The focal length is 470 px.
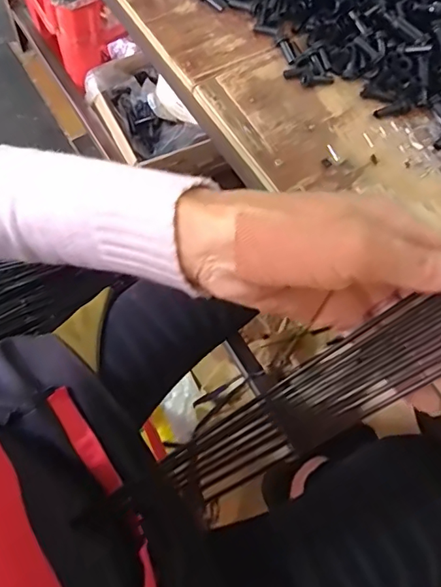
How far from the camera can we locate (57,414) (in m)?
0.482

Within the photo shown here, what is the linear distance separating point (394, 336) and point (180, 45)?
0.430m

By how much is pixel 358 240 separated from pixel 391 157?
366 mm

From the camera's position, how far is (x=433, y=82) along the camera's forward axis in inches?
20.72

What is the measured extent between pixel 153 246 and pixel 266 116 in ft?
1.117

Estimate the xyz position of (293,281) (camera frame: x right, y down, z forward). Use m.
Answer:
(0.031, -0.008, 0.223)

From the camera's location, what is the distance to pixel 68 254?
0.936 feet

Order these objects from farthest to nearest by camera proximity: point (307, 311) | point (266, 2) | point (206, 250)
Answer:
point (266, 2)
point (307, 311)
point (206, 250)

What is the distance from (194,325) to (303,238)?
32.9 centimetres

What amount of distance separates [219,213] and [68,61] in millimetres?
1081

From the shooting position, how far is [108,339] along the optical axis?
1.706ft

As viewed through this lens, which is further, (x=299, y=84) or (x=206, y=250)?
(x=299, y=84)

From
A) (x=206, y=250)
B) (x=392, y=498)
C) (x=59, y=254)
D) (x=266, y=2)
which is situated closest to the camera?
(x=206, y=250)

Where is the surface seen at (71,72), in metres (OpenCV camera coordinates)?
(-0.383, -0.569, 1.093)

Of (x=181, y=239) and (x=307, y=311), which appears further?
(x=307, y=311)

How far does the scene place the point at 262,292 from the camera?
9.44 inches

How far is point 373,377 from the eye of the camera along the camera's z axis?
0.270 m

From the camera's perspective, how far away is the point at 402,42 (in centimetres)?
52.7

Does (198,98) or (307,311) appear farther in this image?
(198,98)

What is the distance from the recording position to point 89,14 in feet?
2.728

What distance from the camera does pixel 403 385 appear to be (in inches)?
10.42

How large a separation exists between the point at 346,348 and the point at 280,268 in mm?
75

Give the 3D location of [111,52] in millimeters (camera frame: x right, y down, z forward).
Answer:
(-305, -678, 1195)
